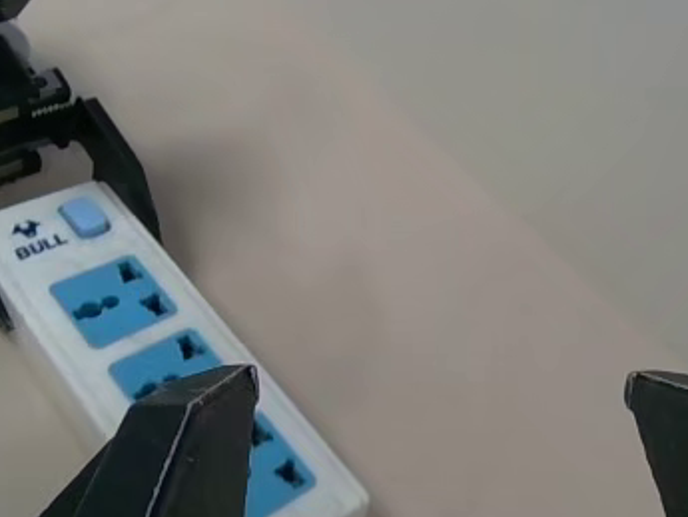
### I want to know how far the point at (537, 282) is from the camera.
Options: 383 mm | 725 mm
383 mm

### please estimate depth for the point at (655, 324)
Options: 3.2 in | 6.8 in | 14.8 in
14.8 in

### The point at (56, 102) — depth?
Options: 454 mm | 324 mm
324 mm

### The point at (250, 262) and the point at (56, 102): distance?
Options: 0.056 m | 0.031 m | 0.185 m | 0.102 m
0.102 m

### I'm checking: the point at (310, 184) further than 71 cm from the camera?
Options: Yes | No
No

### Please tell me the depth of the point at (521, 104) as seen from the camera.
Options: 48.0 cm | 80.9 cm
48.0 cm

